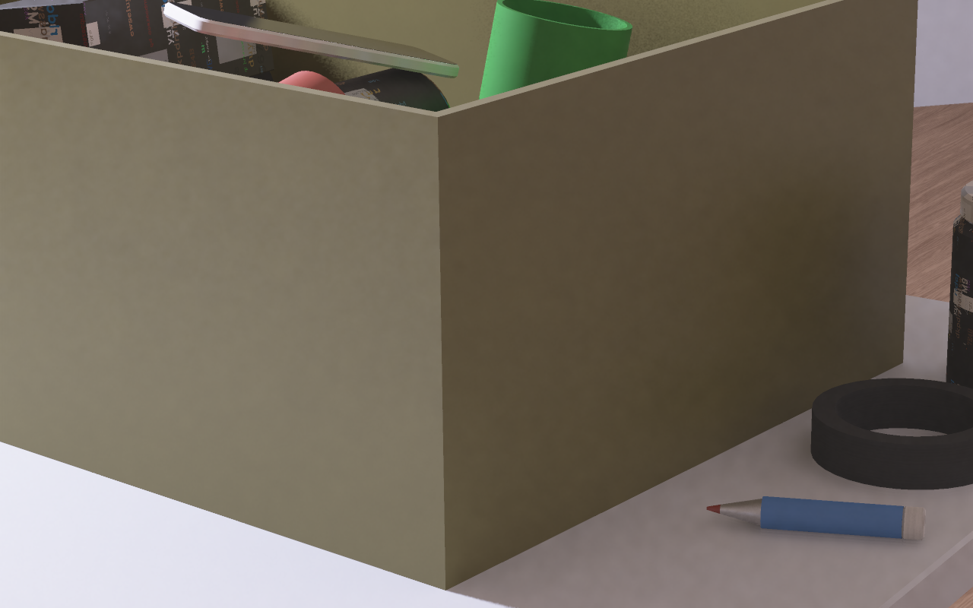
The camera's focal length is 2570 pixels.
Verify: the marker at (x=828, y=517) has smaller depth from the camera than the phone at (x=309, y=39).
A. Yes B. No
A. Yes

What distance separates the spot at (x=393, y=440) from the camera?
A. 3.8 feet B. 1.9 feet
A. 3.8 feet

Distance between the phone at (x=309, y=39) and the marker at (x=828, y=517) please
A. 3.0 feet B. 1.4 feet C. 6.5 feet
B. 1.4 feet

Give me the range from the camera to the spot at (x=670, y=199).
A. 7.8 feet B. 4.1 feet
B. 4.1 feet

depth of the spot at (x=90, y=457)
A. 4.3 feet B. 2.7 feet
A. 4.3 feet

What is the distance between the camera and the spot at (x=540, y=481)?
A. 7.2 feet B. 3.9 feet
B. 3.9 feet

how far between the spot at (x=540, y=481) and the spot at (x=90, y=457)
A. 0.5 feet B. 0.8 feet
B. 0.8 feet

